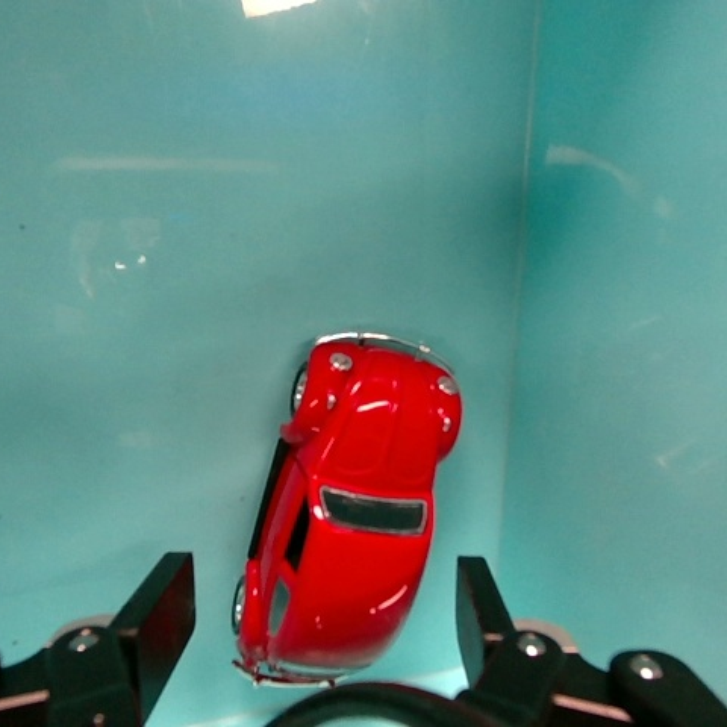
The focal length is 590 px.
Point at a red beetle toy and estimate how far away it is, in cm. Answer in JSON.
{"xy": [344, 523], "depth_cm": 15.6}
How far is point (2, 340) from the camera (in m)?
0.158
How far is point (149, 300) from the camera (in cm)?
16.6
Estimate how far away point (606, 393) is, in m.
0.173
